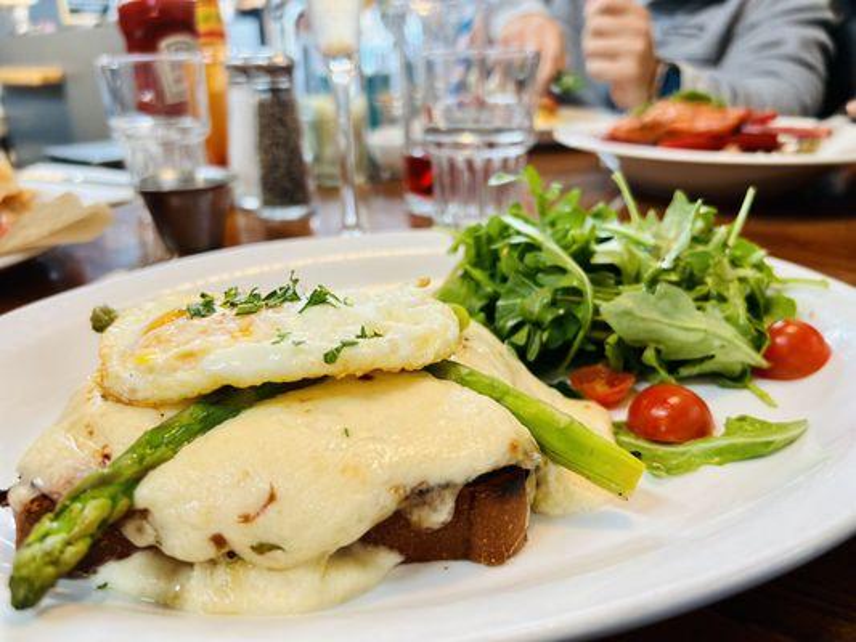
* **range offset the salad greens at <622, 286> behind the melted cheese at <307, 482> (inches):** 5.7
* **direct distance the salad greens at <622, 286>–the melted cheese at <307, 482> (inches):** 7.0
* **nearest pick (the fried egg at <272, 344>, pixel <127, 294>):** fried egg at <272, 344>
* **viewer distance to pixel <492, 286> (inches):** 16.5
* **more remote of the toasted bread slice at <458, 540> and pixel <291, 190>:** pixel <291, 190>
